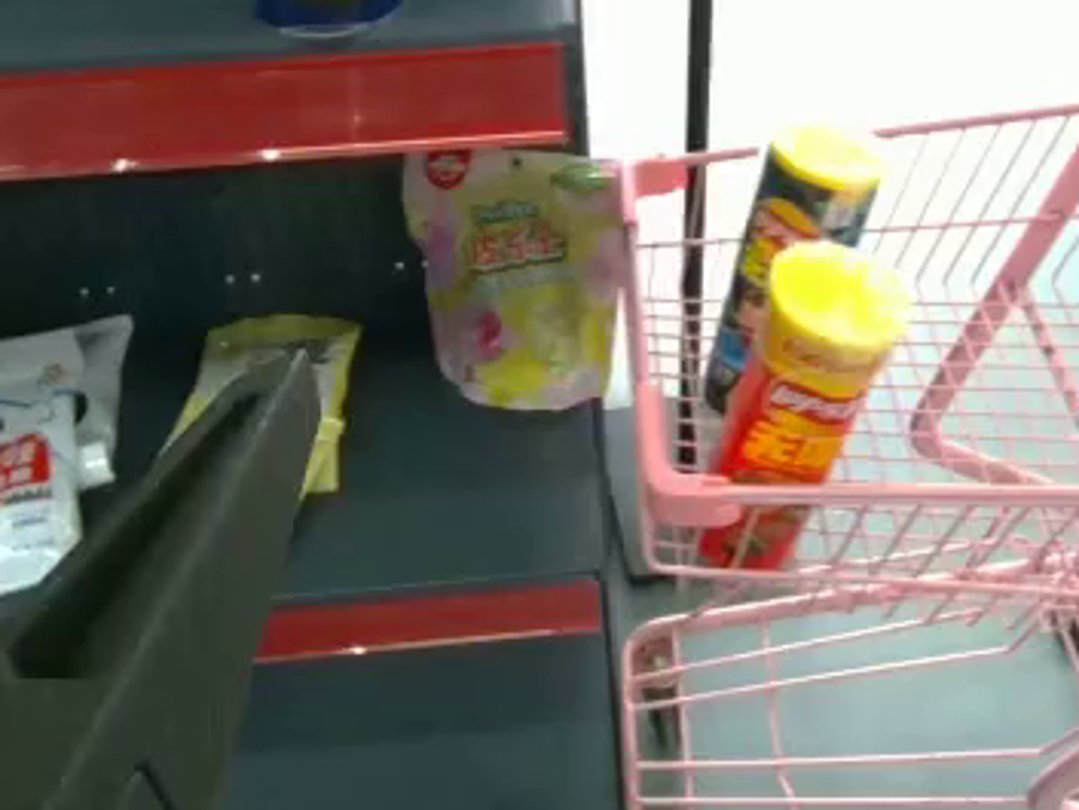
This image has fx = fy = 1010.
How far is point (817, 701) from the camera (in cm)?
118.6
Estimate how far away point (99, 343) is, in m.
0.84
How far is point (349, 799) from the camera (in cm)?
101.9
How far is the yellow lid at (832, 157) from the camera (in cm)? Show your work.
Real size ≈ 6.1 cm
Edge pixels: (775, 142), (881, 171)
Apparent size = √((881 − 775)² + (171 − 142)²) = 110 px
Depth = focal length × real size / apparent size = 1010 × 6.1 / 110 = 56.0 cm
